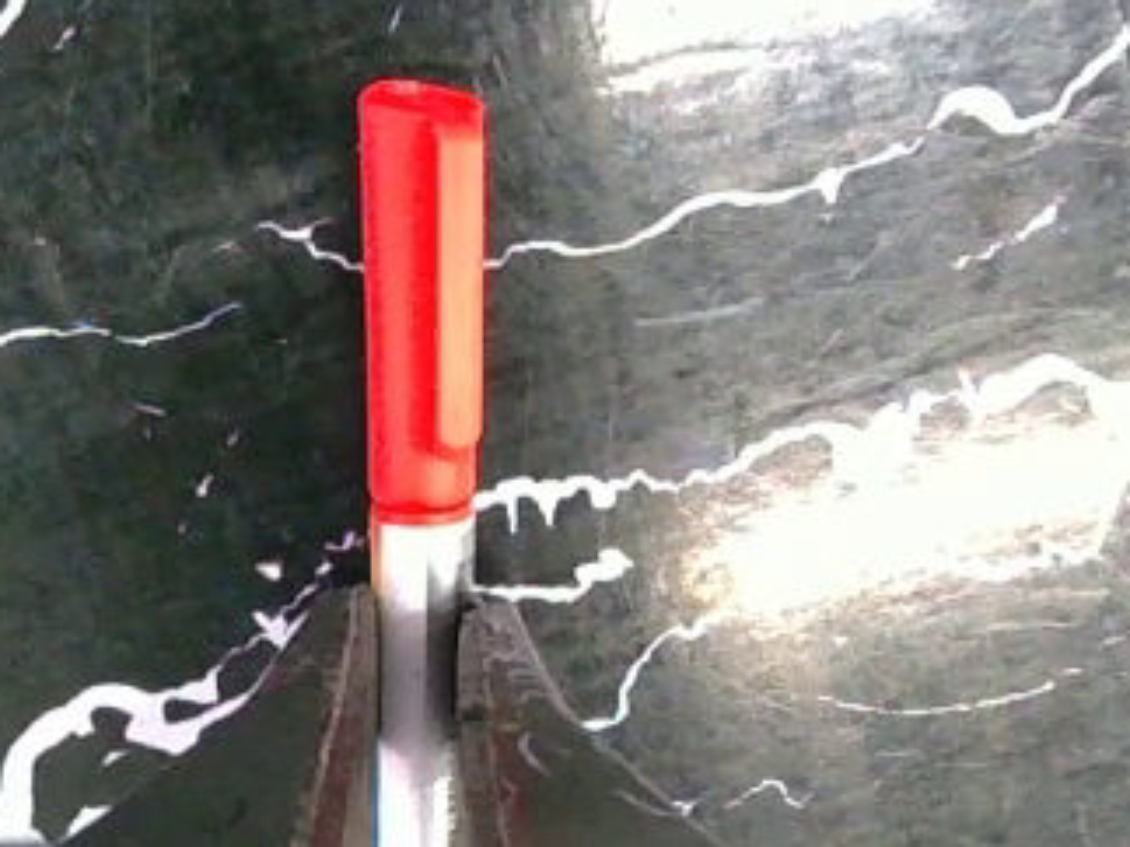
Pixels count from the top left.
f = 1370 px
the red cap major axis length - 4.3 cm
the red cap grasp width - 1.1 cm
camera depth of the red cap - 12.9 cm
